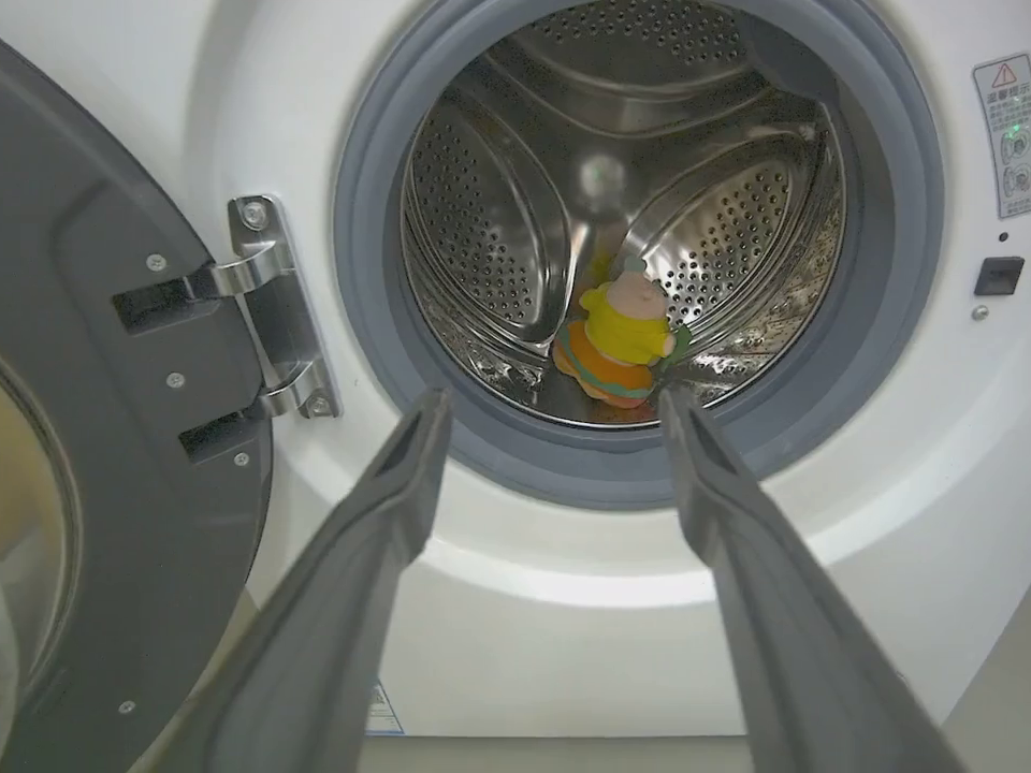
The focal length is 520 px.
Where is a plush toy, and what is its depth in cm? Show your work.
Pixel: (610, 345)
Edge pixels: (583, 390), (657, 287)
Size in the image = √((657 − 583)² + (390 − 287)²) = 127 px
Physical size ≈ 15.4 cm
Distance = focal length × physical size ÷ size in the image = 520 × 15.4 ÷ 127 = 63.1 cm
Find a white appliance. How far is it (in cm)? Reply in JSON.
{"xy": [262, 98], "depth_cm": 25.9}
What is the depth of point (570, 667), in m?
0.45
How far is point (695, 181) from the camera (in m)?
0.63
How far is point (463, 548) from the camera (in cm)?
40.4
